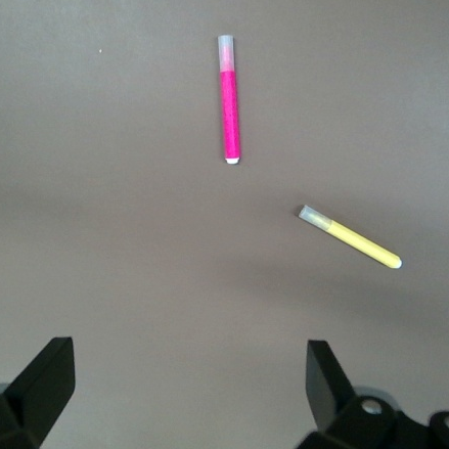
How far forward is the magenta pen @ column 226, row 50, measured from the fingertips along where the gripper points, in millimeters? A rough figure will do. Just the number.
270
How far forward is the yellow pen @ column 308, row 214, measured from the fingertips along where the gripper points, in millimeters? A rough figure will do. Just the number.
290
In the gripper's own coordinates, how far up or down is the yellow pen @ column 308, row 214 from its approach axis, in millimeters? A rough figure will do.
16 up
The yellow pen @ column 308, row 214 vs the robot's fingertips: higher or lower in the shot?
higher
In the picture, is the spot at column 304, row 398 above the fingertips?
no
